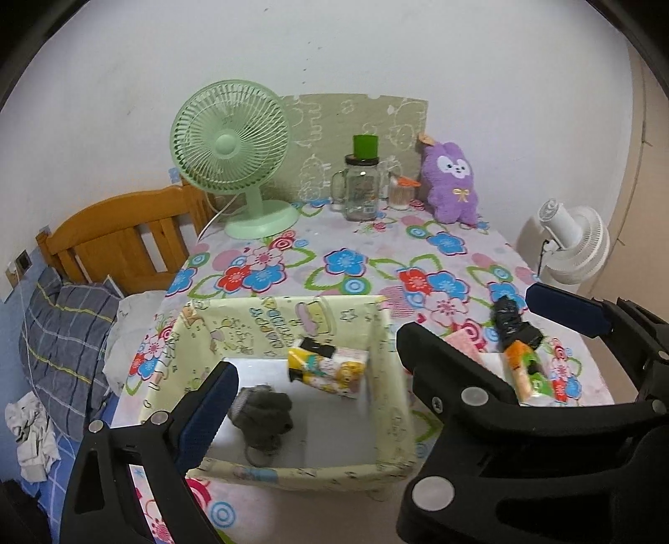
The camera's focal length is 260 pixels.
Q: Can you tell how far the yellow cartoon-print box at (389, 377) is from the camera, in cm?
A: Around 17 cm
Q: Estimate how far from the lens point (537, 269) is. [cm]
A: Around 66 cm
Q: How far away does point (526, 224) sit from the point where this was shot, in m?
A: Around 0.71 m
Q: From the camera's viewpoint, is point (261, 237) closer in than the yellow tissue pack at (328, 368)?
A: No
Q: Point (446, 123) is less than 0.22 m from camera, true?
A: No
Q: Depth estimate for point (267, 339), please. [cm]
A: Around 25 cm
